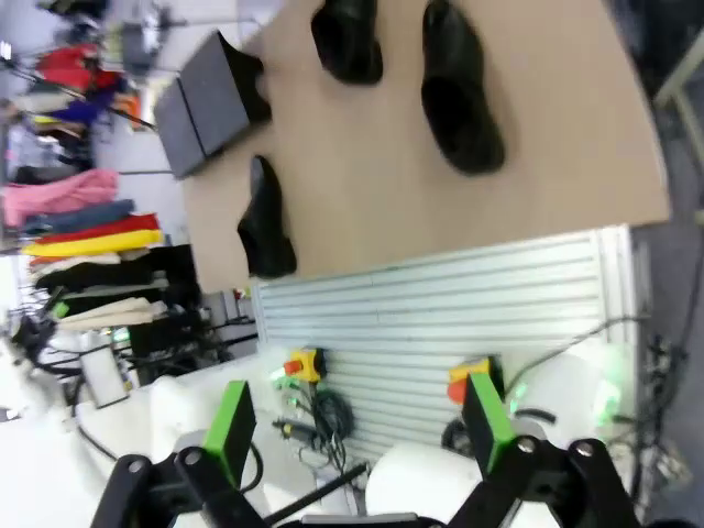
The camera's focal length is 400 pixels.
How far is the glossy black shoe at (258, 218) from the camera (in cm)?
84.7
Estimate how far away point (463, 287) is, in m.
0.720
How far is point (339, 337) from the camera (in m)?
0.986
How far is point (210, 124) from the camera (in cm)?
86.2
